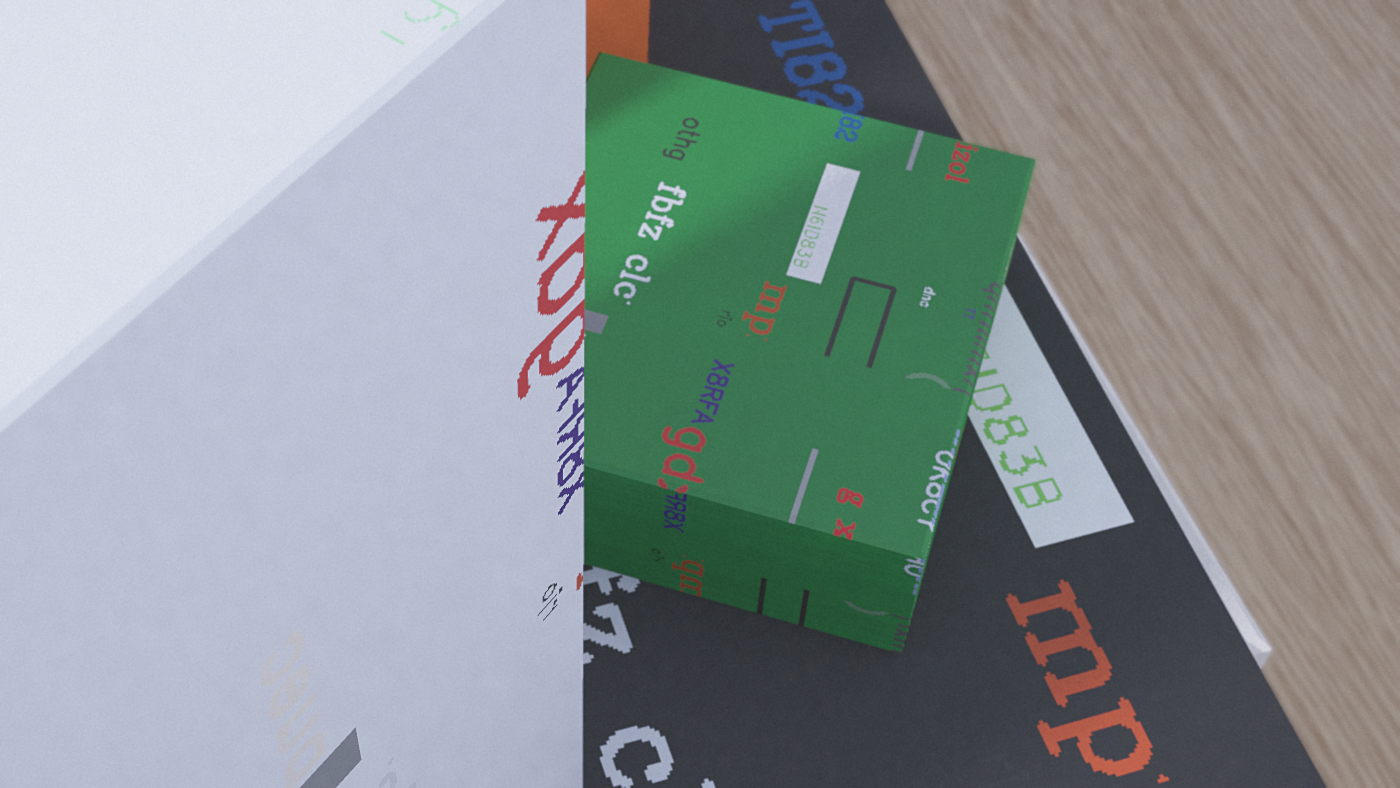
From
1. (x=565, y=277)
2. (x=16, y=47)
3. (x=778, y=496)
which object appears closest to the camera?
(x=16, y=47)

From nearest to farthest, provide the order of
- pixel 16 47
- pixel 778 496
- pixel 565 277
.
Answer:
1. pixel 16 47
2. pixel 565 277
3. pixel 778 496

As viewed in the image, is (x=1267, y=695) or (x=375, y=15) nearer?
(x=375, y=15)

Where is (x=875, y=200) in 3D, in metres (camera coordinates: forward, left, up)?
(0.337, -0.029, 0.032)

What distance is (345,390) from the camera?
0.576 feet

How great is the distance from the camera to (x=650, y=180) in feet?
1.106

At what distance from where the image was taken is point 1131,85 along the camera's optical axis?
1.606 m

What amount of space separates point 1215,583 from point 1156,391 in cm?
111.7

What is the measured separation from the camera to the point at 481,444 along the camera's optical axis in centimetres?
20.5

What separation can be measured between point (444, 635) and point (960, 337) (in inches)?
4.89

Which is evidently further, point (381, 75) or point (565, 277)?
point (565, 277)

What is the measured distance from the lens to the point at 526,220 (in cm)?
18.9

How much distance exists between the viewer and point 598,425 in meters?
0.306

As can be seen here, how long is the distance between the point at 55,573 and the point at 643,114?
20.7 centimetres

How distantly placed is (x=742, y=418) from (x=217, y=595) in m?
0.143

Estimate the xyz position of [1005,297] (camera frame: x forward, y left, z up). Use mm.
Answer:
(363, -54, 17)

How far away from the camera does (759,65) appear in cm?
39.6

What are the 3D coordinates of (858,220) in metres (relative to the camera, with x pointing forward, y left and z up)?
(0.334, -0.026, 0.028)

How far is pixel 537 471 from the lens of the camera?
222 mm

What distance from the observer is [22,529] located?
0.476 feet

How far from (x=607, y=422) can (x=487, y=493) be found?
0.094 metres

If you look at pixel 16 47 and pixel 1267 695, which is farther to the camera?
pixel 1267 695
